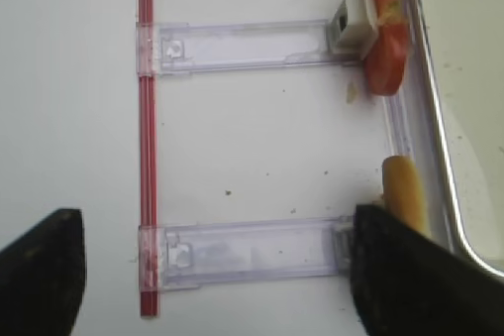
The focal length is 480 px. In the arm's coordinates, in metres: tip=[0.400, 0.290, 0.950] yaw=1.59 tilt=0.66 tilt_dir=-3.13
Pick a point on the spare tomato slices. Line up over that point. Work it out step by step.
Spare tomato slices: pixel (384, 37)
Spot straight below the gripper: (212, 257)
Offset right in the picture ≈ 0.099 m
Offset up in the picture ≈ 0.121 m
Picture right, in the arm's axes = (cos(yaw), sin(yaw)) = (cos(1.59), sin(1.59)) = (-0.019, 1.000)
Picture up, in the arm's axes = (-sin(yaw), cos(yaw)) = (-1.000, -0.019)
Move = offset right * picture right + offset up * picture up = 0.099 * (-0.019, 1.000) + 0.121 * (-1.000, -0.019) = (-0.123, 0.097) m
New position = tip + move = (0.400, 0.290) + (-0.123, 0.097) = (0.277, 0.387) m
Length of the move = sqrt((-0.123)^2 + 0.097^2) = 0.157 m
Lined up to begin with (within 0.02 m)? 0.157 >= 0.02, so no
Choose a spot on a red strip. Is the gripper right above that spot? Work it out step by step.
Red strip: pixel (146, 103)
Spot straight below the gripper: (212, 257)
Offset right in the picture ≈ -0.044 m
Offset up in the picture ≈ 0.102 m
Picture right, in the arm's axes = (cos(yaw), sin(yaw)) = (cos(1.59), sin(1.59)) = (-0.019, 1.000)
Picture up, in the arm's axes = (-sin(yaw), cos(yaw)) = (-1.000, -0.019)
Move = offset right * picture right + offset up * picture up = -0.044 * (-0.019, 1.000) + 0.102 * (-1.000, -0.019) = (-0.101, -0.046) m
New position = tip + move = (0.400, 0.290) + (-0.101, -0.046) = (0.299, 0.244) m
Length of the move = sqrt((-0.101)^2 + (-0.046)^2) = 0.111 m
Lined up (within 0.02 m)? 0.111 >= 0.02, so no
